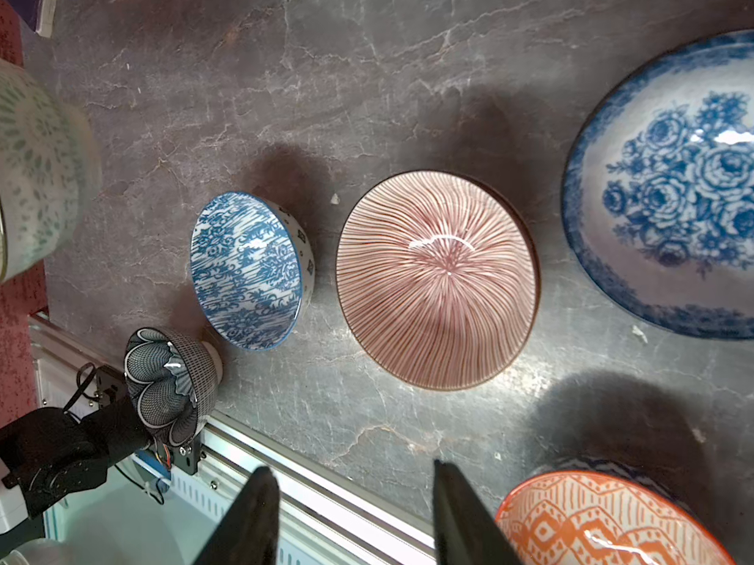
Prompt: How far should the hand move laterally to line up with the pink-striped bowl at (436,256)?
a: right 5.5 cm b: left 5.5 cm
Response: a: right 5.5 cm

Prompt: To center the blue floral bowl at (750,200) on the gripper's axis, what sideways and vertical motion is required?
a: right 19.3 cm, up 2.1 cm b: right 19.3 cm, down 2.1 cm c: left 19.3 cm, up 2.1 cm d: left 19.3 cm, down 2.1 cm
Response: a: right 19.3 cm, up 2.1 cm

Prompt: How far ahead of your fingertips is the pink-striped bowl at (436,256), counting only the way the gripper faces?
a: 44.8 cm b: 71.1 cm c: 17.7 cm d: 28.1 cm
Response: c: 17.7 cm

Prompt: Along the tool's pointing axis, how far past the tip is the blue floral bowl at (750,200)?
a: 18.4 cm b: 12.9 cm c: 9.1 cm d: 6.4 cm
Response: b: 12.9 cm

